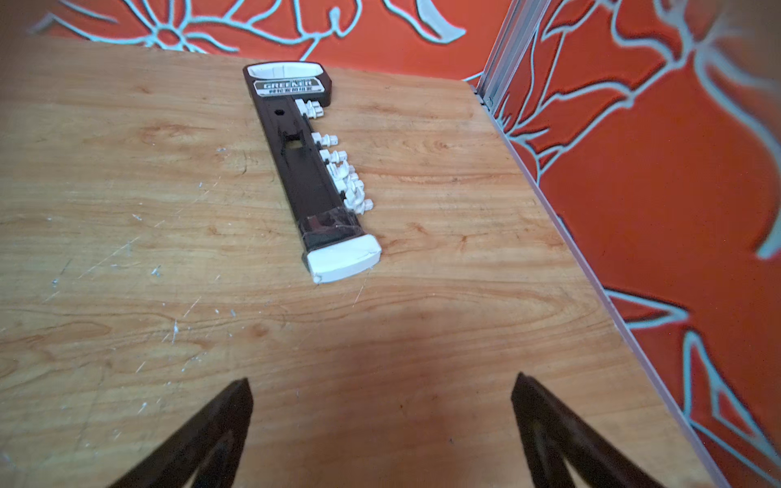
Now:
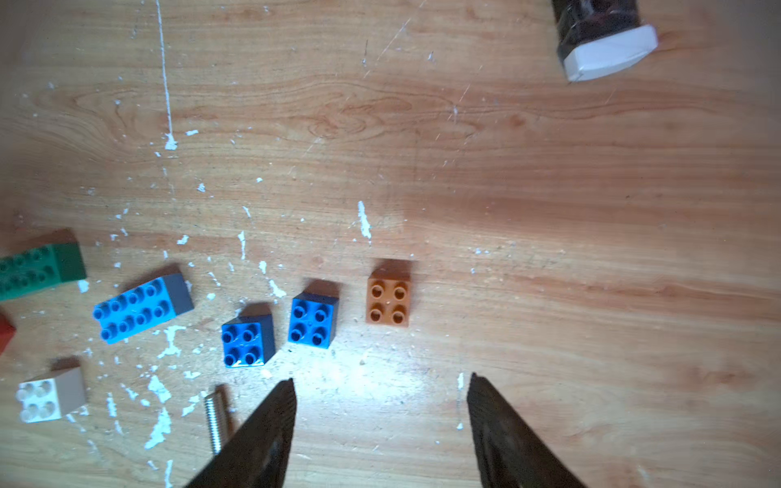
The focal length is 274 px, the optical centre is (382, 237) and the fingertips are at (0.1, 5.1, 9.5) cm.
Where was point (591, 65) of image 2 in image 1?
[324, 267]
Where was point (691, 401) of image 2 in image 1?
out of view
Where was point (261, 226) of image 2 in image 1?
out of view
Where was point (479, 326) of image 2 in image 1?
out of view
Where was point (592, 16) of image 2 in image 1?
[319, 229]
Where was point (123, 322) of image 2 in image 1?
out of view
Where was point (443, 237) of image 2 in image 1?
out of view
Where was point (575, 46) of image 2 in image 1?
[308, 252]
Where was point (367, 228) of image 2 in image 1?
out of view
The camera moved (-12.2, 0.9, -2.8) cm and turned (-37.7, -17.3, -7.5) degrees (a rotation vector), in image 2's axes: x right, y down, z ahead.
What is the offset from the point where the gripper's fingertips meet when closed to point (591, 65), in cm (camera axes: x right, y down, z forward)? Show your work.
Same point in image 1: (324, 267)
Lens distortion: small
Corrected for the turn = (324, 267) rotated by (37.7, 17.3, 7.5) degrees = (418, 66)
Disparity in x = 418 - 591 = -173 px
Pixels from centre = 418 - 382 = 36 px
Depth = (focal length * move right - pixels from centre * move ahead) / disparity = (274 * (-12.2) - 36 * (-2.8)) / (-173) = (-3342.8 - (-100.8)) / (-173) = -3242 / (-173) = 18.7 cm
Right of the camera: about 14.3 cm
Down from the camera: about -11.0 cm
Offset = (right, down, depth) - fingertips = (14.3, -11.0, 18.7) - (0.1, 5.1, 9.5) = (14.2, -16.1, 9.2) cm
Between the fingers? no
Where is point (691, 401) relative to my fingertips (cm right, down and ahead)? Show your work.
Same point in image 1: out of view, so can't triangulate
Depth: about 20.1 cm
Right of the camera: about 22.8 cm
Down from the camera: about 11.3 cm
Offset = (right, down, depth) - fingertips = (22.8, 11.3, 20.1) - (0.1, 5.1, 9.5) = (22.7, 6.2, 10.6) cm
Between the fingers? no
